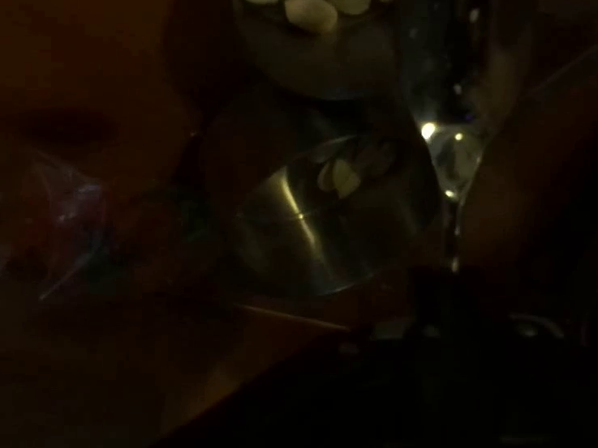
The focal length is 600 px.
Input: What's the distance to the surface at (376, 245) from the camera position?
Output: 24.3 centimeters
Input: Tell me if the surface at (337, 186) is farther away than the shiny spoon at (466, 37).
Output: Yes
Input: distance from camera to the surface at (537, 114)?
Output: 25.0 centimeters
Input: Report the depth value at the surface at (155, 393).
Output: 28.0 centimeters
